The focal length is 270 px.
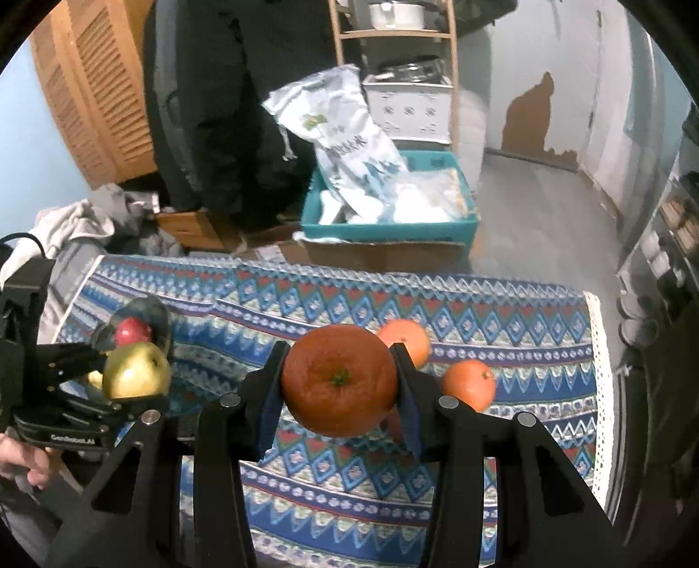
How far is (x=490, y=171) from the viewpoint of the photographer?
3.943ft

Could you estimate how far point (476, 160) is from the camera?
953mm

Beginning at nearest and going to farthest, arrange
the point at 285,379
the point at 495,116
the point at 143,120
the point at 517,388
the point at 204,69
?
the point at 285,379 → the point at 517,388 → the point at 204,69 → the point at 143,120 → the point at 495,116

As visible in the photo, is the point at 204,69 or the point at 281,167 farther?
the point at 281,167

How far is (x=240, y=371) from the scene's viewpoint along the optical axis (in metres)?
0.332

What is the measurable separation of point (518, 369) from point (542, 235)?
35.15 inches

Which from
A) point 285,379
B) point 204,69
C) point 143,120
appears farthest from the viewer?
point 143,120

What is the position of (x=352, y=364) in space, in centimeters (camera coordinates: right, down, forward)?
(0.1, 2.7, 8.8)

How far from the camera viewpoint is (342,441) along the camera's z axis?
28.1cm

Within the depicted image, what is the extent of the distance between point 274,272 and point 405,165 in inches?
16.45

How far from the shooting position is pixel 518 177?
3.779 feet

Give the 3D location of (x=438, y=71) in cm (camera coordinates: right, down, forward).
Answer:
(26.0, -59.9, 57.1)

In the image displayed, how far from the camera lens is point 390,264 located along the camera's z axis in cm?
58.3

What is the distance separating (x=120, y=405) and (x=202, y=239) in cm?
96.4

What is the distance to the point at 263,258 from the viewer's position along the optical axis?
2.608 feet

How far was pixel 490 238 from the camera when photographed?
3.047 ft

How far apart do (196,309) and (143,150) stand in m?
0.694

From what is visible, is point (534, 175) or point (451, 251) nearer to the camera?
point (451, 251)

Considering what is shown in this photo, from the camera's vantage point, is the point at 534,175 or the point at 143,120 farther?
the point at 534,175

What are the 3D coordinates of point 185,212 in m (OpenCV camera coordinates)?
(-0.612, -0.268, 0.869)

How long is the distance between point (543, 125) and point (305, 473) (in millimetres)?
1781

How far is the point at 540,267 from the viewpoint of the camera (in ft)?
2.690

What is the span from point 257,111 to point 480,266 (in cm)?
81.7
